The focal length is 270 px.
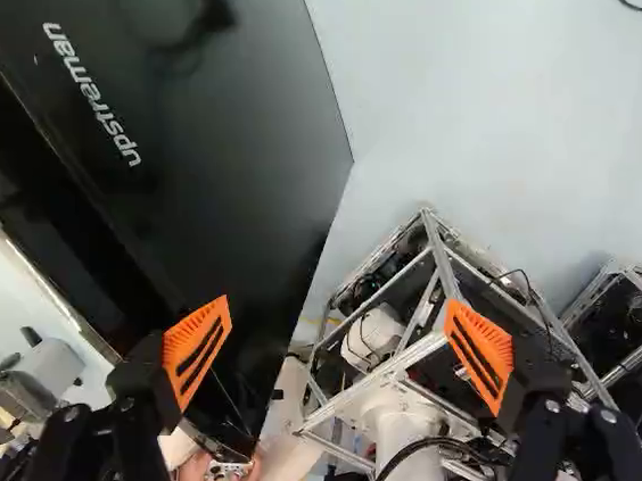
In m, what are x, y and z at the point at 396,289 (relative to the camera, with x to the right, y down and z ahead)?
(0.195, 0.127, 0.687)

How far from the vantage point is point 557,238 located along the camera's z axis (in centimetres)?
85.5

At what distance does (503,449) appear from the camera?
0.53 metres

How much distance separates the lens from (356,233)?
38.79 inches

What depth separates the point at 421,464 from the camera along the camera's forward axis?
1.449ft

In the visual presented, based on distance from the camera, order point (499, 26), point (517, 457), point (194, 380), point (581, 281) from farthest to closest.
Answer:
point (581, 281) → point (499, 26) → point (194, 380) → point (517, 457)

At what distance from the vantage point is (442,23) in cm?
66.7

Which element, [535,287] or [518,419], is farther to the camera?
[535,287]

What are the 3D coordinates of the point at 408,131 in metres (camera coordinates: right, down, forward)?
(0.258, -0.323, 0.798)

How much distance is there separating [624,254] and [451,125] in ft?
2.44

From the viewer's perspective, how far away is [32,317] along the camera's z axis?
1.65 m

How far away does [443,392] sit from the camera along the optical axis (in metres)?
0.52

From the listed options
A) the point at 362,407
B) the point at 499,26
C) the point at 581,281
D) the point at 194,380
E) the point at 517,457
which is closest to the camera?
the point at 517,457

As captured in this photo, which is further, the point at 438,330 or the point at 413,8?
the point at 413,8

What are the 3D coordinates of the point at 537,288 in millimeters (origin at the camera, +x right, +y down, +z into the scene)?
(792, 175, 941)

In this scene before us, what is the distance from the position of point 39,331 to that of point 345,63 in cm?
230.2

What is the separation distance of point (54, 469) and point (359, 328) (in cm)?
62.0

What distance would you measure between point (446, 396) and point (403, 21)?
881 millimetres

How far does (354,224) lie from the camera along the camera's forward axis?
3.180 ft

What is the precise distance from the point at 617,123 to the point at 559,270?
480 millimetres

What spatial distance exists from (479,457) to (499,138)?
2.600ft

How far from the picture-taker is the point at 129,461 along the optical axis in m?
0.09

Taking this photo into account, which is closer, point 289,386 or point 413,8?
point 413,8
